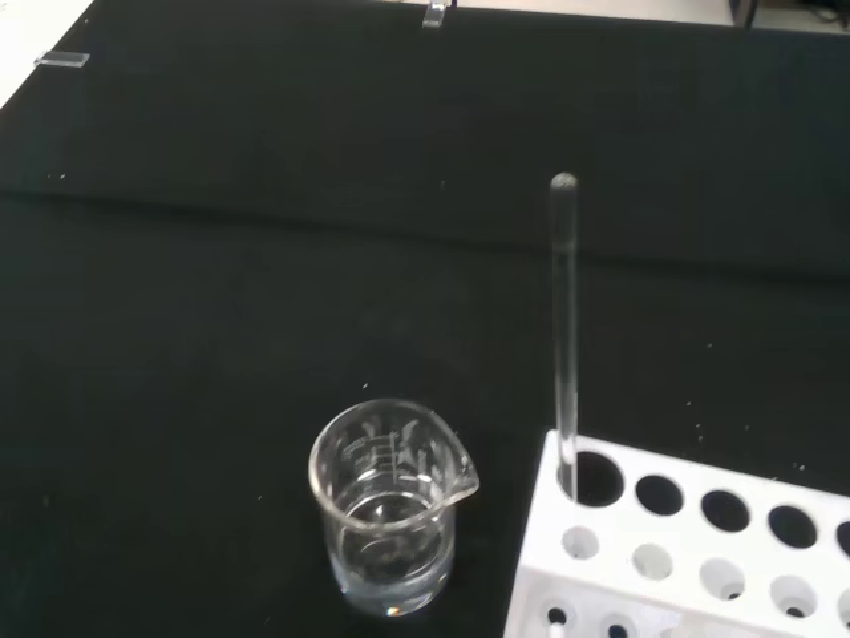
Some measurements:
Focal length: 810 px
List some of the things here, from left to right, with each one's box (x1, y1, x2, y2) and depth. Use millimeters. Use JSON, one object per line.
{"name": "clear tape piece", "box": [35, 51, 90, 68], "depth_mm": 756}
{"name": "clear glass beaker", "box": [308, 399, 479, 617], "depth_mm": 426}

